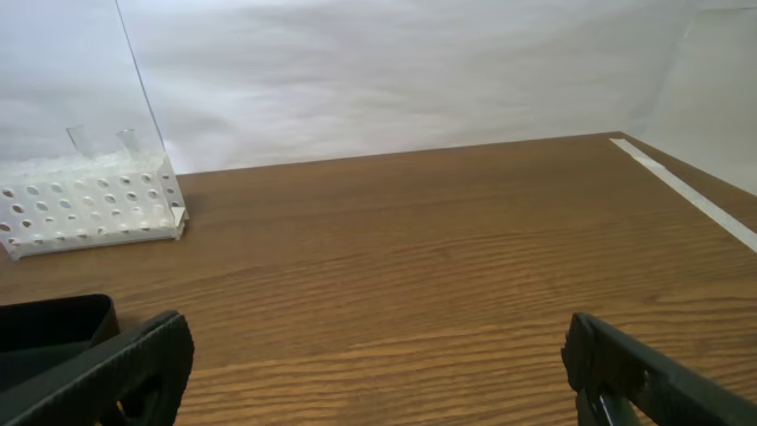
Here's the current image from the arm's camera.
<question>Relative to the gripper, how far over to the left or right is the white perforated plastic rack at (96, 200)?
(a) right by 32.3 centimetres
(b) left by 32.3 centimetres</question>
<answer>b</answer>
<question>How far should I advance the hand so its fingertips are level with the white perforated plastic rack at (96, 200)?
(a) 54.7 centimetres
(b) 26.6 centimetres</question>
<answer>b</answer>
